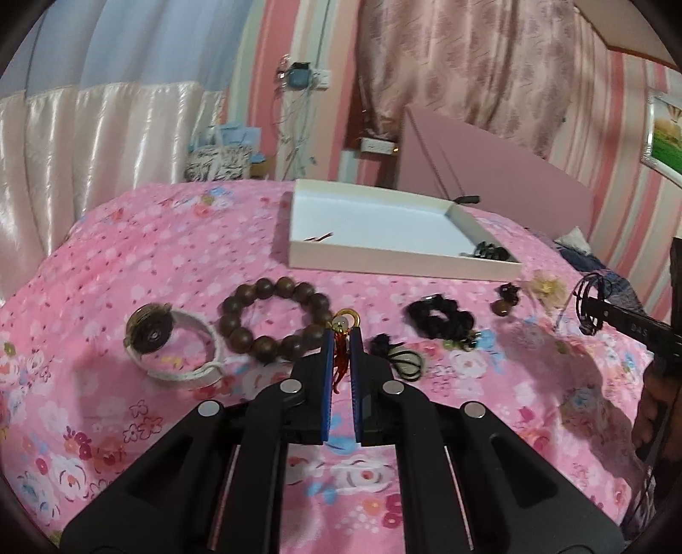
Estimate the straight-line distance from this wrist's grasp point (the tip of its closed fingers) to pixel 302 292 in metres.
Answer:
0.11

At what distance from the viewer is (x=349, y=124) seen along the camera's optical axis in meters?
1.04

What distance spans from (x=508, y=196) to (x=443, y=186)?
1.542ft

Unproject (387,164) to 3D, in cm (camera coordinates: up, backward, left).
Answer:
(50.0, -114.5, -21.7)

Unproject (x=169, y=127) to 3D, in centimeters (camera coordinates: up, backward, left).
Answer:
(33.9, -45.3, 40.1)

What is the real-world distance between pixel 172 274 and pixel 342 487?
240mm

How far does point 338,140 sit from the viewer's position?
3.524 ft

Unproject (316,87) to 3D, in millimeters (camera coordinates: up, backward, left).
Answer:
(774, -908, 101)

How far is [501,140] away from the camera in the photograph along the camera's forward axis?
110.4 cm

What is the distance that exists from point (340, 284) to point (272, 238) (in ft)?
0.39

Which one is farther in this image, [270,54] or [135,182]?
[270,54]

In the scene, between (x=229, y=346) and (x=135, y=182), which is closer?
(x=229, y=346)

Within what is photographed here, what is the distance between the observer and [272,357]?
173 millimetres

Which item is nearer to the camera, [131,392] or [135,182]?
[131,392]

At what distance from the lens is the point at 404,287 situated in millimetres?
285

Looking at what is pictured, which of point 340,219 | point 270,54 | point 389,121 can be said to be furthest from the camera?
point 389,121

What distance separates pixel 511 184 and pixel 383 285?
54.54 inches

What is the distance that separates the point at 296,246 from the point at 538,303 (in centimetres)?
33.4

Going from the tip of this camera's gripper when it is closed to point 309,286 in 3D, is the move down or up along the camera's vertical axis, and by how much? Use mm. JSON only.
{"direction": "up", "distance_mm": 22}

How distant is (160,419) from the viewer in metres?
0.12

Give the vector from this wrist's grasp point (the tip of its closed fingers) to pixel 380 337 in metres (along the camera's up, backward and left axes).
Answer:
(-0.017, -0.071, -0.031)

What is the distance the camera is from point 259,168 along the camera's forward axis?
33.50 inches

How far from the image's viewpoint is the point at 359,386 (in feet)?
0.25

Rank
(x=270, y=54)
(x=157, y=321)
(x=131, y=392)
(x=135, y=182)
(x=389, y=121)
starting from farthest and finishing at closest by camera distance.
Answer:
1. (x=389, y=121)
2. (x=270, y=54)
3. (x=135, y=182)
4. (x=157, y=321)
5. (x=131, y=392)

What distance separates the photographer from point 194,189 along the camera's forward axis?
0.43 metres

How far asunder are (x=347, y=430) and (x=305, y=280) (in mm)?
159

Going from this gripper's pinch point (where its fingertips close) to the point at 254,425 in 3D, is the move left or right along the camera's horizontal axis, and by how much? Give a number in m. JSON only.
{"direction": "left", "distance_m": 0.022}
